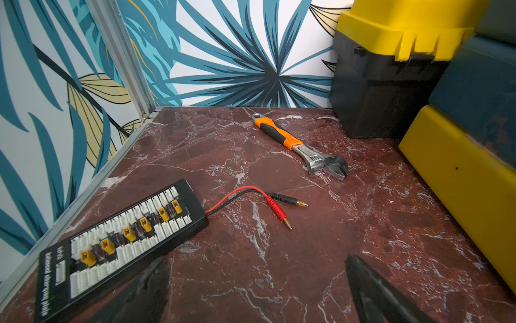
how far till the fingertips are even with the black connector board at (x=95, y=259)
~2.0 inches.
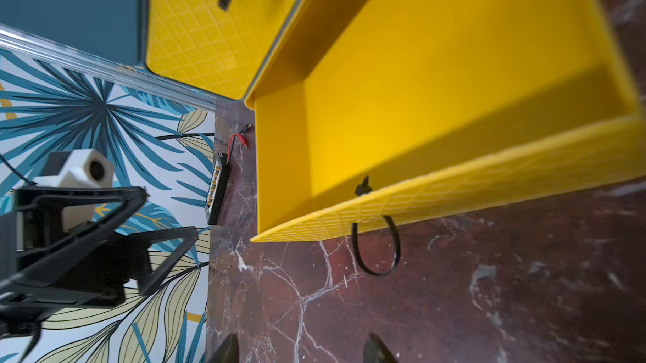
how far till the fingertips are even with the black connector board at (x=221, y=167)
~16.2 inches.
